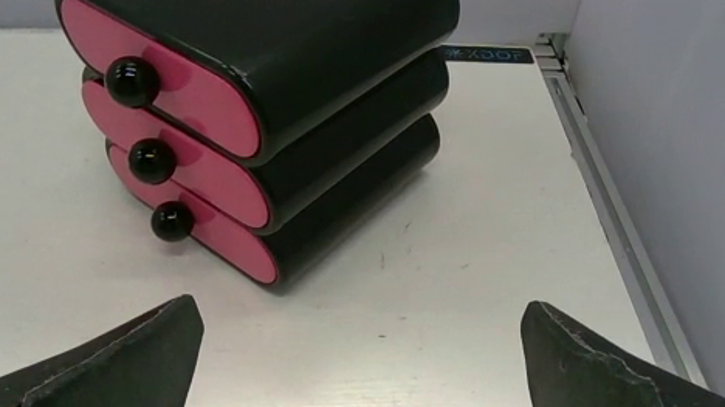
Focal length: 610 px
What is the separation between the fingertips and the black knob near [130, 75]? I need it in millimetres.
267 millimetres

